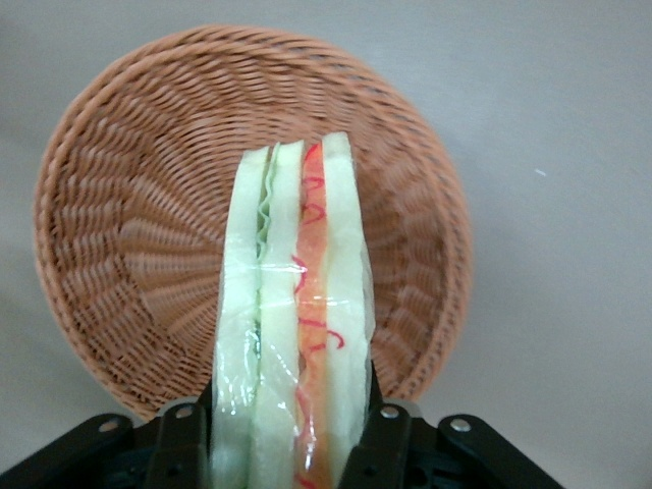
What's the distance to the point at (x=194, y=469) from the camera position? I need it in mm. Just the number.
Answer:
86
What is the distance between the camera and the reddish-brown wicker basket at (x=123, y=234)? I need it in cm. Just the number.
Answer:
30.7
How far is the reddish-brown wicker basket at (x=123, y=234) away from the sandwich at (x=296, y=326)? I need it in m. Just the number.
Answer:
0.243
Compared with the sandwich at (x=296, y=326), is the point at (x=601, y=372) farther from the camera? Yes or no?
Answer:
yes
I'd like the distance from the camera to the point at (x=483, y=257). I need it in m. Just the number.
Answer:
0.296
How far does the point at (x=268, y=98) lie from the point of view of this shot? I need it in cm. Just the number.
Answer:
26.2
